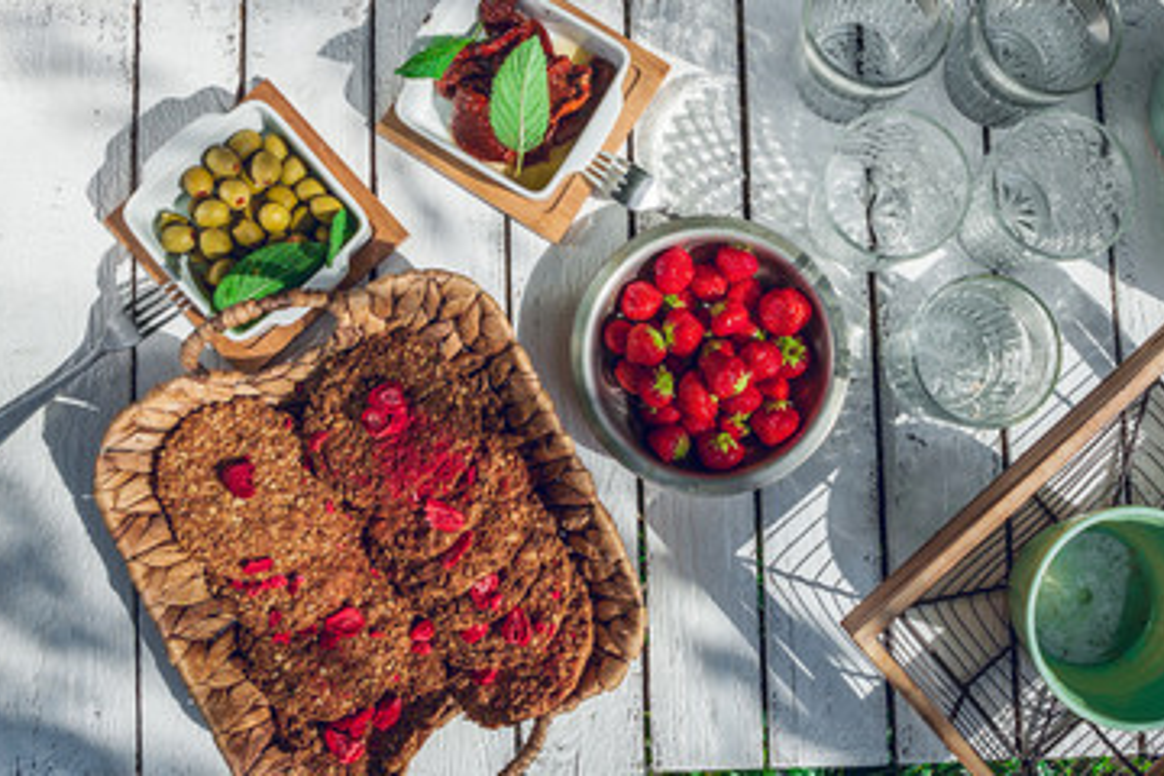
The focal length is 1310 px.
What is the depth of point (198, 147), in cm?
70.9
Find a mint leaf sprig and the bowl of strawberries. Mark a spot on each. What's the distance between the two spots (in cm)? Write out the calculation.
Mint leaf sprig: at (522, 98), depth: about 67.5 cm
Bowl of strawberries: at (709, 357), depth: about 68.1 cm
Offset across the image: about 16.5 cm
Depth offset = 68.1 - 67.5 = 0.6 cm
Distance = sqrt(offset across the image^2 + depth offset^2) = sqrt(16.5^2 + 0.6^2) = 16.5 cm
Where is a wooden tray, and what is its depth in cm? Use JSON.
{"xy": [354, 276], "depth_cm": 73.4}
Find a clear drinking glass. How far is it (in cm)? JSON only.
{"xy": [1049, 195], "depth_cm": 75.8}
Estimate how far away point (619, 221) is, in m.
0.75
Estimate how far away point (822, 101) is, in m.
0.76
